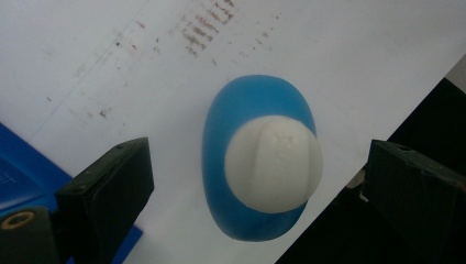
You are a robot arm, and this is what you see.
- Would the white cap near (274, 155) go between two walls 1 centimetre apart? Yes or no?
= No
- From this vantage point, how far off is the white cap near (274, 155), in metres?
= 0.068
